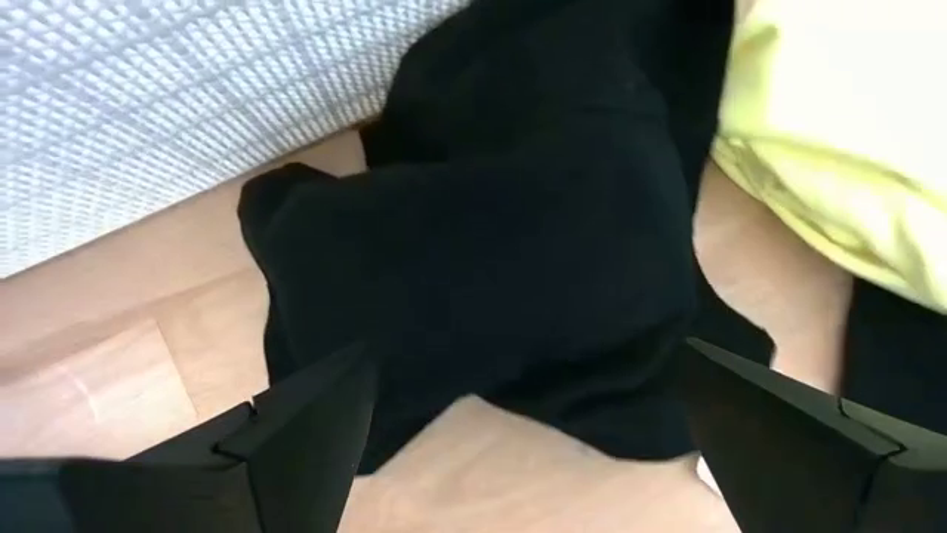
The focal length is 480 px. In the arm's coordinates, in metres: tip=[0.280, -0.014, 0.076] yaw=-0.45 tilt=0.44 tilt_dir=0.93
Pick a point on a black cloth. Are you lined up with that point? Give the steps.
Black cloth: at (503, 253)
Going straight down, the gripper lands at: (496, 342)
Offset right in the picture ≈ 0.002 m
Offset up in the picture ≈ 0.029 m
Picture right, in the arm's axes = (cos(yaw), sin(yaw)) = (cos(-0.45), sin(-0.45)) = (0.900, -0.435)
Picture up, in the arm's axes = (-sin(yaw), cos(yaw)) = (0.435, 0.900)
Move = offset right × picture right + offset up × picture up = 0.002 × (0.900, -0.435) + 0.029 × (0.435, 0.900) = (0.014, 0.025) m
Goal = tip + move = (0.280, -0.014) + (0.014, 0.025) = (0.294, 0.011) m
Distance to move = √(0.014² + 0.025²) = 0.029 m
Lined up (within 0.02 m)? 0.029 ≥ 0.02, so no
